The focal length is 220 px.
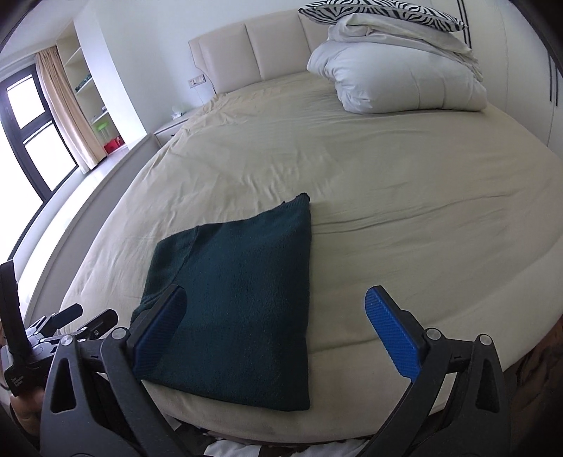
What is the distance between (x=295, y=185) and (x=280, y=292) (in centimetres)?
25.6

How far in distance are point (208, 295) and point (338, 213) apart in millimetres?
237

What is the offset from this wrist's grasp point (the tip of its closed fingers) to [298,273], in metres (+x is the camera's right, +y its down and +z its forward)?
(0.024, 0.020, 0.127)

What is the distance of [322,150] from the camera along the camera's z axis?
505 mm

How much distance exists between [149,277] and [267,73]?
1798 millimetres

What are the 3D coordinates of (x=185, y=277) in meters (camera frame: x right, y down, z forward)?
(-0.137, 0.076, 0.300)

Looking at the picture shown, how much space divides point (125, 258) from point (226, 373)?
1.170ft

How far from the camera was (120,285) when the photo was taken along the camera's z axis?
0.341 m

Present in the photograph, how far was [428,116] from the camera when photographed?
0.510m

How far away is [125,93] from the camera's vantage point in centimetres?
131.5

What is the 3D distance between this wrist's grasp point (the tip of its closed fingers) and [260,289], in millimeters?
125

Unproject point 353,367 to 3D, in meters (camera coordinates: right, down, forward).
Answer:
(0.083, 0.153, 0.190)

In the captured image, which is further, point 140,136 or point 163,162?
point 140,136

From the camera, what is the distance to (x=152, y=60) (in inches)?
56.20

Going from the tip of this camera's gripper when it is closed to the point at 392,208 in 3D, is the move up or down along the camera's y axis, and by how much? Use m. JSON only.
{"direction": "up", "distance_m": 0.067}

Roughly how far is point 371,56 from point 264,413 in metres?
0.829

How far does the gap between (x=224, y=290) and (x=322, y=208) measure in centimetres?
21.1

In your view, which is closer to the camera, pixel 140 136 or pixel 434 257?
pixel 434 257

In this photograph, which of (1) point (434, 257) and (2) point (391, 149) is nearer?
(1) point (434, 257)

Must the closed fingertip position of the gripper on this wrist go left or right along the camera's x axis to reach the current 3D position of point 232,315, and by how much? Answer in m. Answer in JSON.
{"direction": "left", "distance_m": 0.054}

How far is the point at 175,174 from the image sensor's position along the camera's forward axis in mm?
616

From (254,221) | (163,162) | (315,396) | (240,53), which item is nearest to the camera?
(315,396)

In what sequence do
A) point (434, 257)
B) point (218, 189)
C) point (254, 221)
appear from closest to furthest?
point (434, 257)
point (254, 221)
point (218, 189)

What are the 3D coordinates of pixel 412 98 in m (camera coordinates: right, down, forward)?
(0.419, -0.397, 0.495)

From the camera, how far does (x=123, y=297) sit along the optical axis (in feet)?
1.053

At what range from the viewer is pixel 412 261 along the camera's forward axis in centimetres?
25.8

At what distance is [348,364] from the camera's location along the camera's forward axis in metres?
0.194
